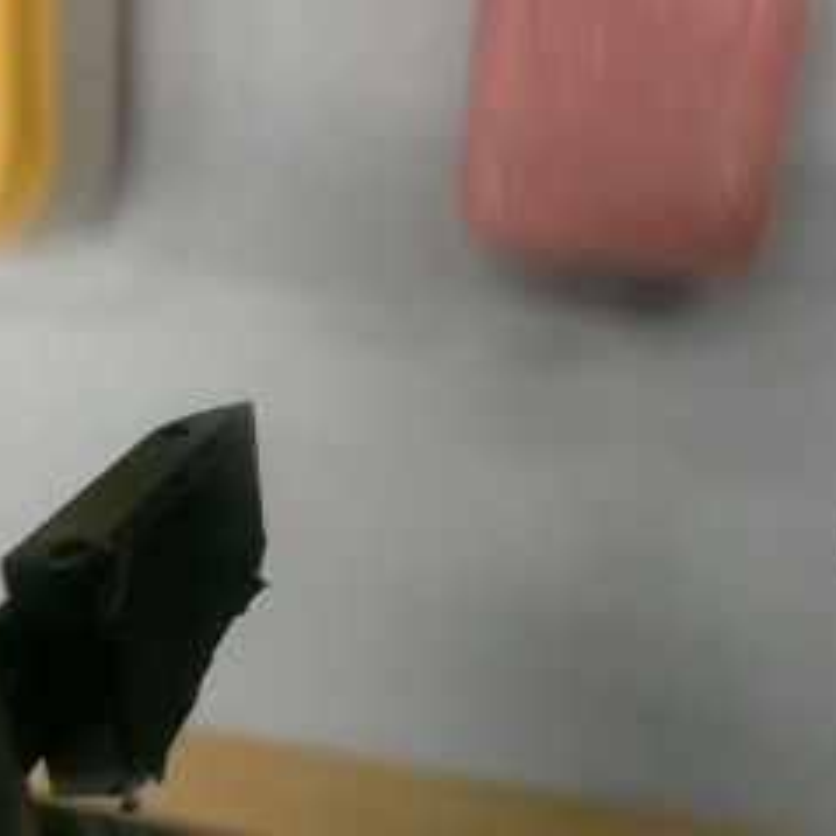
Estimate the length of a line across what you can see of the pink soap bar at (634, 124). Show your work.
Actual size ≈ 4.9 cm
Opposite edges: (471, 107), (780, 141)
Size in pixels = √((780 − 471)² + (141 − 107)²) = 311 px
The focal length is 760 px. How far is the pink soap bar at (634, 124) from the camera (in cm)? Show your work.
Depth = focal length × actual size ÷ size in pixels = 760 × 4.9 ÷ 311 = 12.0 cm
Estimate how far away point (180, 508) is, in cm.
7.5
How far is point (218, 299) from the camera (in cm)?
16.2
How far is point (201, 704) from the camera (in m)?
0.18
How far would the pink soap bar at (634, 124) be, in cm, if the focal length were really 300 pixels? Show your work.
Depth = focal length × actual size ÷ size in pixels = 300 × 4.9 ÷ 311 = 4.7 cm
